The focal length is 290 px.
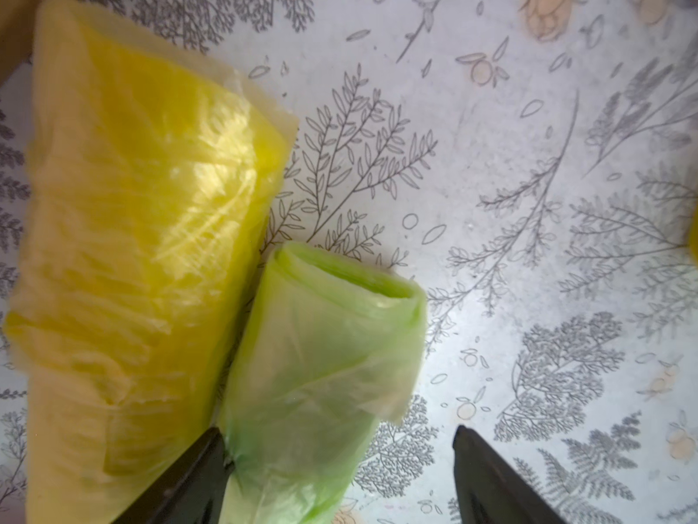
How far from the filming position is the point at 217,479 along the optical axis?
84 mm

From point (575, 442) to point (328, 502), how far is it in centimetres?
13.1

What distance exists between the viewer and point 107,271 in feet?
0.24

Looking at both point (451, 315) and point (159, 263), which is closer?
point (159, 263)

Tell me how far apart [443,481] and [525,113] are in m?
0.16

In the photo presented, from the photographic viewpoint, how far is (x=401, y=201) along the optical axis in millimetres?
115

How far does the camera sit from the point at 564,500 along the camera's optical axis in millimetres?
154

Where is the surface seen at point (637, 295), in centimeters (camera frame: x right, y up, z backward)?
(12.7, -1.4, -13.0)

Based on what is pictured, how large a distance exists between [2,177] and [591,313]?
0.24m

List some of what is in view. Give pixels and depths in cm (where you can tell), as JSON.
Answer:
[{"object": "yellow roll", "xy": [140, 228], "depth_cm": 7.3}, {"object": "green roll", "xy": [321, 359]}]

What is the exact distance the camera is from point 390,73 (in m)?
0.10

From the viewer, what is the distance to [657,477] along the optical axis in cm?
15.5

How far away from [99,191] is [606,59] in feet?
0.55

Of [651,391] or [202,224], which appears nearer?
[202,224]

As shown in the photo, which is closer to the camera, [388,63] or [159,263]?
[159,263]

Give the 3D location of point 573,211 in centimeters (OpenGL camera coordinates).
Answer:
(9.1, 1.9, -12.0)

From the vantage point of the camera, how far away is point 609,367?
138 millimetres

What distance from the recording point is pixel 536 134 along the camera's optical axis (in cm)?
11.3
